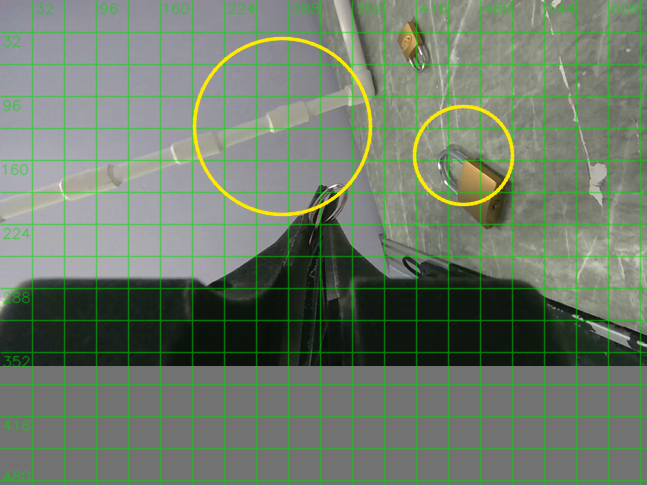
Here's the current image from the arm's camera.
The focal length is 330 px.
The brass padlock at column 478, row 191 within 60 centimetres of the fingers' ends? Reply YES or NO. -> YES.
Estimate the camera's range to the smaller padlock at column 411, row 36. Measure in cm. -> 39.2 centimetres.
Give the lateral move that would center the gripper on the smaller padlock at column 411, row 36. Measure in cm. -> 10.2 centimetres right.
